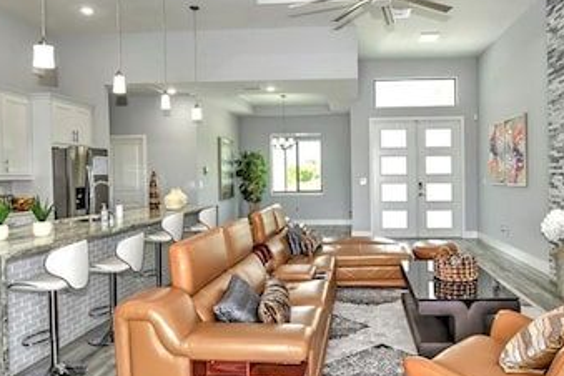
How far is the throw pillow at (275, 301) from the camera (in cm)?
271.3
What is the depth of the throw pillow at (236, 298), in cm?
271.1
